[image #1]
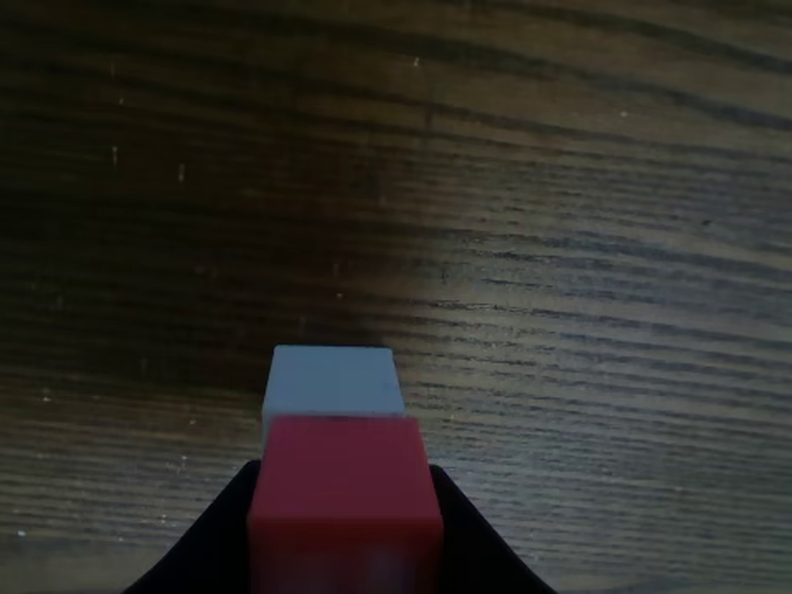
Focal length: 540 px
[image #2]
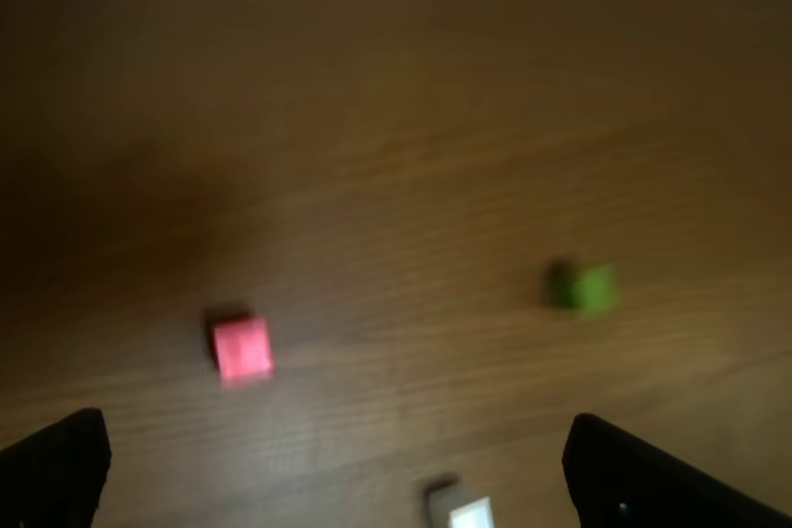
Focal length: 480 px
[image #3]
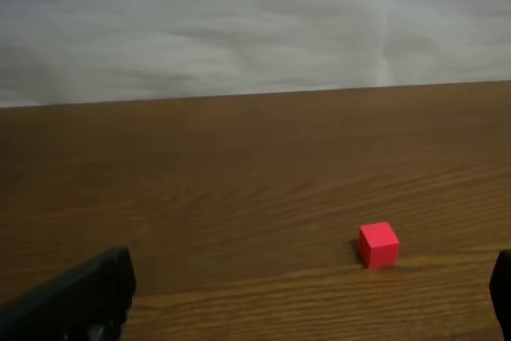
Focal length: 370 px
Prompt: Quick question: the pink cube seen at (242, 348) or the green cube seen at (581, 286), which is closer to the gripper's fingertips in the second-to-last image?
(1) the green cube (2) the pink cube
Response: (2)

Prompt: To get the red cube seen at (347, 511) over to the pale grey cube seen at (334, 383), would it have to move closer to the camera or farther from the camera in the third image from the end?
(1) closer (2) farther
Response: (2)

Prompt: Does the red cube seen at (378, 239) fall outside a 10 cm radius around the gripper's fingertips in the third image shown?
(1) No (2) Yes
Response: (2)

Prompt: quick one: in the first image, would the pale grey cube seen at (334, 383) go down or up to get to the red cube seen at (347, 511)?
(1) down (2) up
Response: (1)

